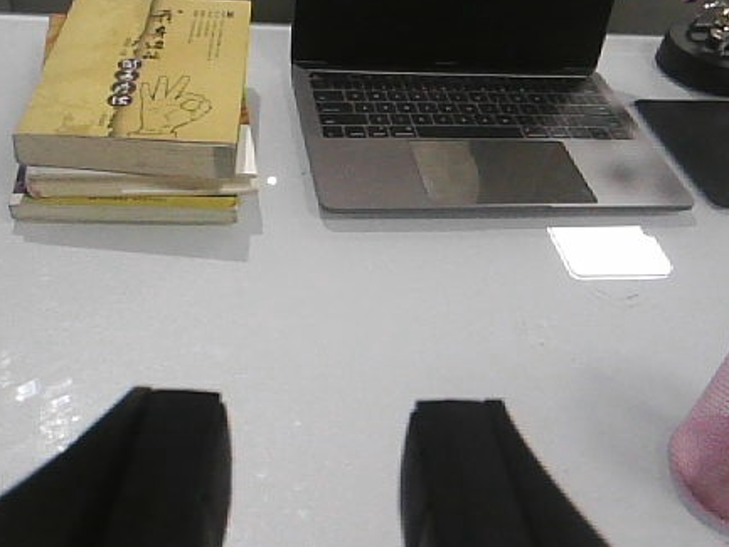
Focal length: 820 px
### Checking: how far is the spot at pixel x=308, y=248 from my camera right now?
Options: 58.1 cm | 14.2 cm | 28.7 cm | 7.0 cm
58.1 cm

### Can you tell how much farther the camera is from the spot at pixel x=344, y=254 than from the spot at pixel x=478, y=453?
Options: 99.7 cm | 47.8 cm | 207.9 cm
47.8 cm

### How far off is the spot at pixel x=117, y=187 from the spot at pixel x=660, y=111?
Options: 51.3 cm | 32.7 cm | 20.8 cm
51.3 cm

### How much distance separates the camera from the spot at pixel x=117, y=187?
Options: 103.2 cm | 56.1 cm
56.1 cm

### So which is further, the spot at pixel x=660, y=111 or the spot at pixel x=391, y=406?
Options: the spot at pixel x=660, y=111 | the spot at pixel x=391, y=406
the spot at pixel x=660, y=111

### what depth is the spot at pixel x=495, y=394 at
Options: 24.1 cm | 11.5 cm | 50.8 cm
50.8 cm

